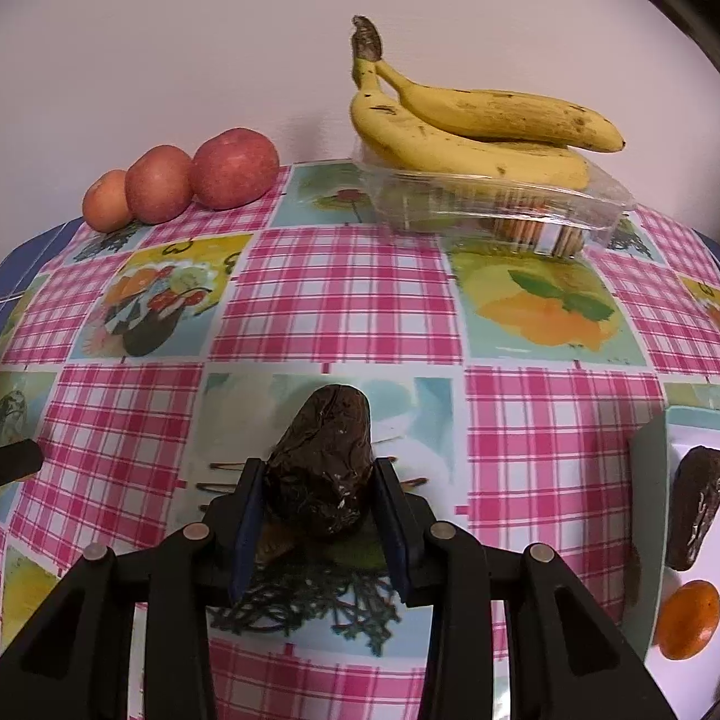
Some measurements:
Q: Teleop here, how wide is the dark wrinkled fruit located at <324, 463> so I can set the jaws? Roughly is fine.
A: 34 mm
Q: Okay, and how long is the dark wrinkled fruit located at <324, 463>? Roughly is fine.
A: 53 mm
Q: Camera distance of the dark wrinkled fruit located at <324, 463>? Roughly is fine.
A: 103 mm
